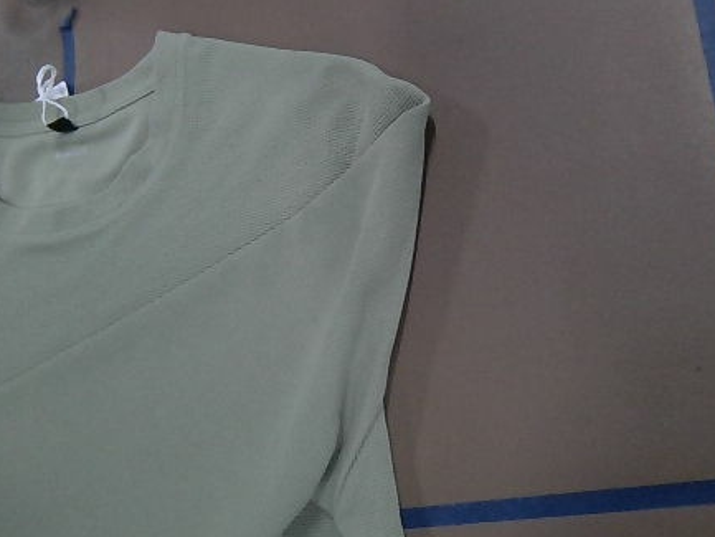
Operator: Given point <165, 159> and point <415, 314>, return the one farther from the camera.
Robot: The more distant is point <165, 159>.
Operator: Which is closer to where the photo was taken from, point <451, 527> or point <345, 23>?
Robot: Point <451, 527> sits closer.
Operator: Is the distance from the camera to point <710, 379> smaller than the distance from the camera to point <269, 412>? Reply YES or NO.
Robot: YES.
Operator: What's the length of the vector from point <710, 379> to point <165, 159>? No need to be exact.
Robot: It's about 34 cm.
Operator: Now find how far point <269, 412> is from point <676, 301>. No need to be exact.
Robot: 22 cm or so.
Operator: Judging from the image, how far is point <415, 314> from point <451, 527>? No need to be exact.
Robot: The distance is about 10 cm.
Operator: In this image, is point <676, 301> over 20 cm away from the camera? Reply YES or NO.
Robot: YES.
